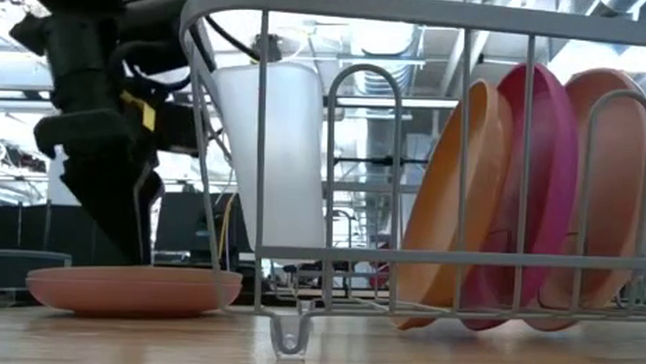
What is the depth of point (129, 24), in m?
0.369
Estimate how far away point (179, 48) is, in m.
0.383
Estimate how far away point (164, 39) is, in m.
0.376
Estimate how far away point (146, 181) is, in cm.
47.0
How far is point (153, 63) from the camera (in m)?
0.387
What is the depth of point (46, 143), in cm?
29.2
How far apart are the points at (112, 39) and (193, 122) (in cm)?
9.9
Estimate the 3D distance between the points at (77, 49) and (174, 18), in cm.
8.0
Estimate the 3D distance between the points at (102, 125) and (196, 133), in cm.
9.1
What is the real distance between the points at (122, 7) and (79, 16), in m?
0.034
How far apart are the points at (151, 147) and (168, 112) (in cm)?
5.1
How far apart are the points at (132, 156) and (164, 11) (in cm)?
12.6
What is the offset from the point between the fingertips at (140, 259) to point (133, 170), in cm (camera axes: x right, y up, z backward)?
1.1, 7.0, 3.3
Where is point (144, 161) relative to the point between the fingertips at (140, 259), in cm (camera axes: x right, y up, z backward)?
2.1, 7.6, 3.6
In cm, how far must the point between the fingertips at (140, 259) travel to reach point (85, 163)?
8.9
